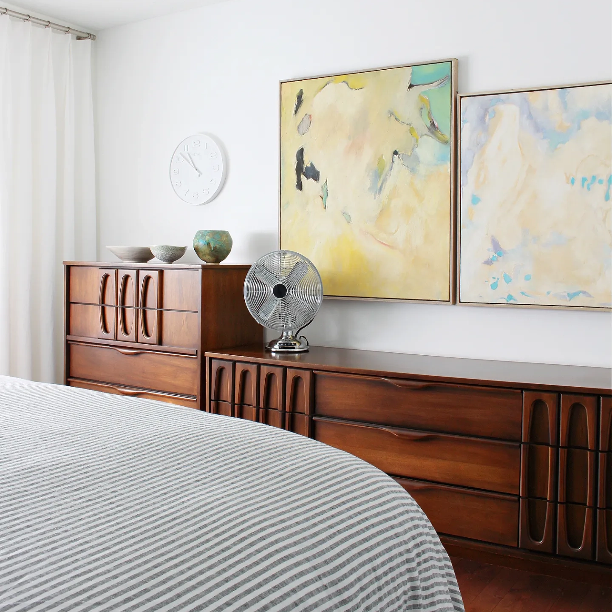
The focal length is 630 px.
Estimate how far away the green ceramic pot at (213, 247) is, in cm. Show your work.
Edges: (193, 245), (232, 245)
Real size ≈ 19.5 cm
Size in pixels = 232 - 193 = 39 px
Distance from the camera = focal length · real size / size in pixels = 630 · 19.5 / 39 = 315.0 cm
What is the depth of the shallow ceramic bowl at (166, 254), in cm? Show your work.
Edges: (149, 247), (186, 249)
Real size ≈ 19.3 cm
Size in pixels = √((186 - 149)² + (249 - 247)²) = 37 px
Distance from the camera = focal length · real size / size in pixels = 630 · 19.3 / 37 = 328.6 cm
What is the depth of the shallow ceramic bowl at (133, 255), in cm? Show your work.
Edges: (110, 251), (152, 254)
Real size ≈ 22.3 cm
Size in pixels = √((152 - 110)² + (254 - 251)²) = 42 px
Distance from the camera = focal length · real size / size in pixels = 630 · 22.3 / 42 = 334.5 cm
